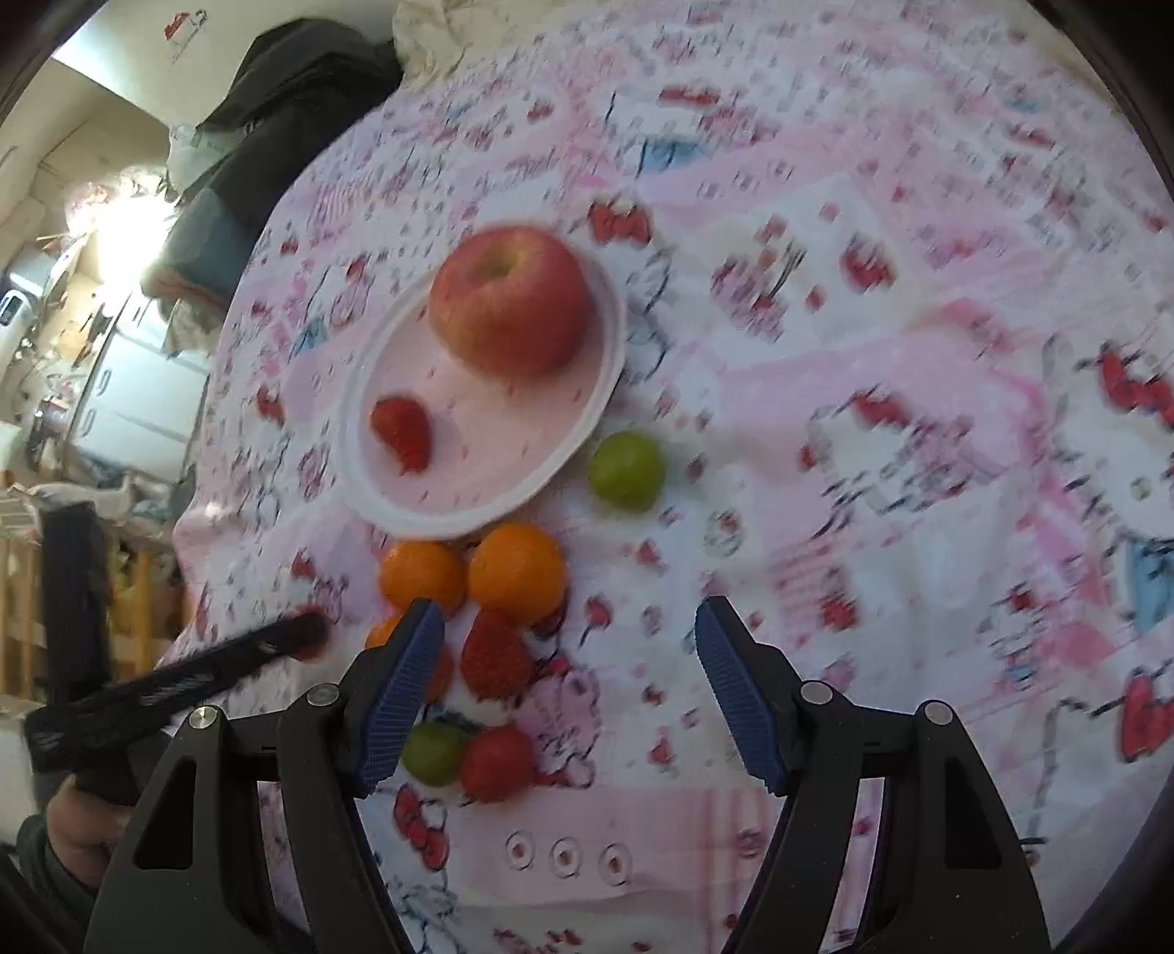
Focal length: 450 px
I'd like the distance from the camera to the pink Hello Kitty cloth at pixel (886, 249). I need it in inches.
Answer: 6.0
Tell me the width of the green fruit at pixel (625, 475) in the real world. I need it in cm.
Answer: 3.1
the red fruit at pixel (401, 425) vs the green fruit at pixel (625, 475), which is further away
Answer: red fruit
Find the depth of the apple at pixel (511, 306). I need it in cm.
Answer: 18.9
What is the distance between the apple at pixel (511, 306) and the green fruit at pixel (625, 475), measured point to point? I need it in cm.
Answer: 9.0
